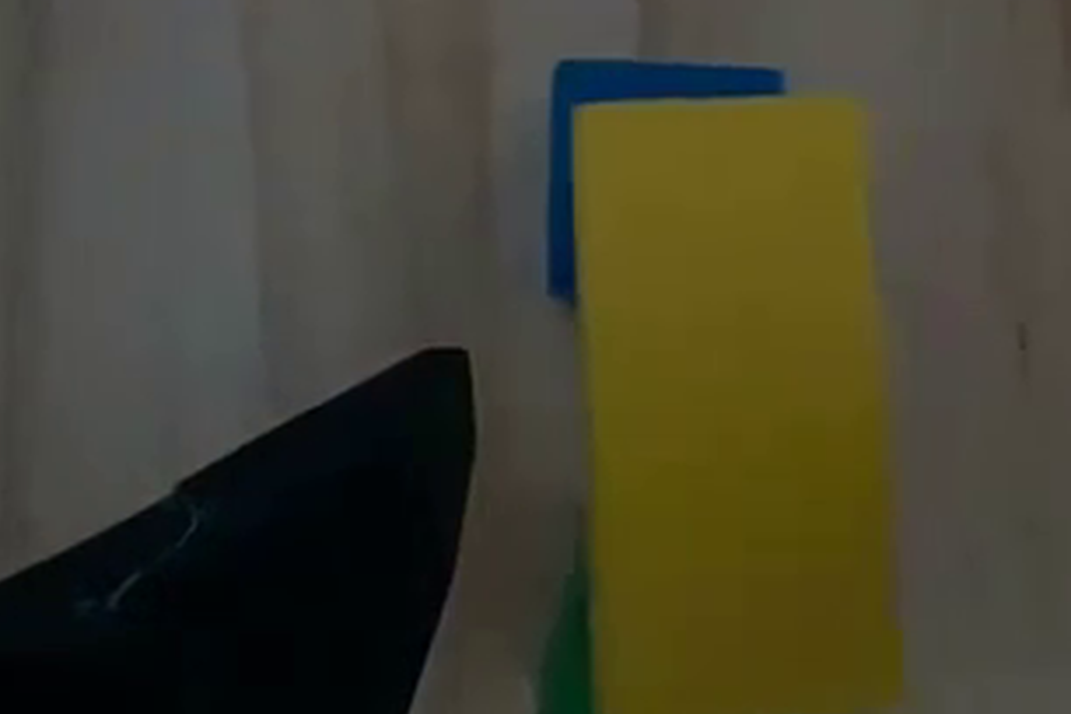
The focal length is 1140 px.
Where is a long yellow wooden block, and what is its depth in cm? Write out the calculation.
Position in the image: (733, 407)
Edges: (584, 399), (884, 378)
Apparent span = √((884 - 584)² + (399 - 378)²) = 301 px
True span ≈ 3.0 cm
Distance = focal length · true span / apparent span = 1140 · 3.0 / 301 = 11.4 cm
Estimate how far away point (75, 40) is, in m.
0.17
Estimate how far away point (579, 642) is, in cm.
14.4
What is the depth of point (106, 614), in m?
0.06
